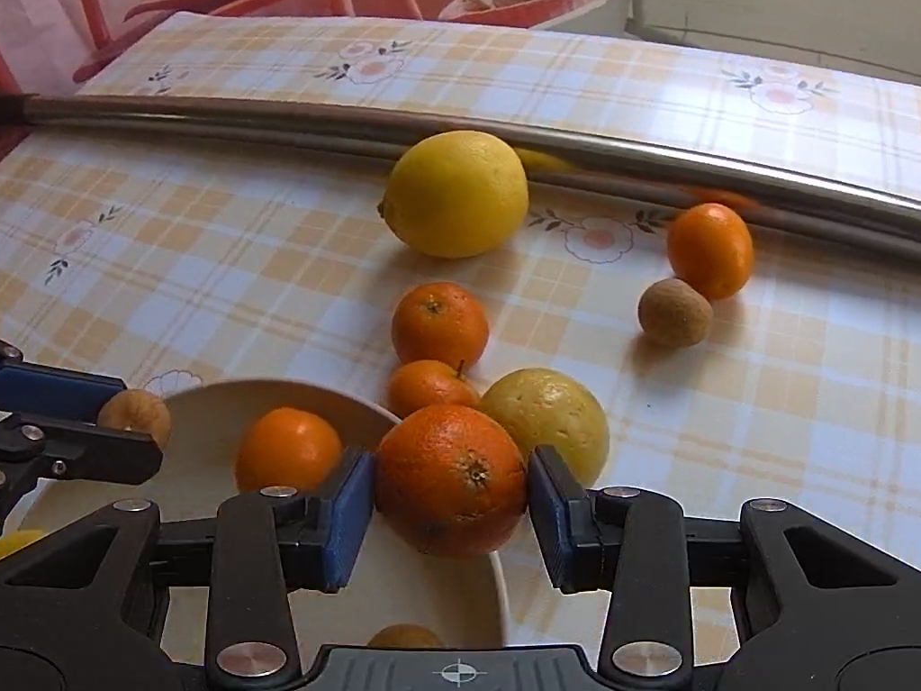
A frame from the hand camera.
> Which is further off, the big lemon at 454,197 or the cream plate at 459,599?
big lemon
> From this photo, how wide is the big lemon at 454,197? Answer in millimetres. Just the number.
62
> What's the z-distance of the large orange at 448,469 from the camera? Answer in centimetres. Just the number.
13.2
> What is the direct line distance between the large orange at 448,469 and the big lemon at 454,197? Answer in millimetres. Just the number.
165
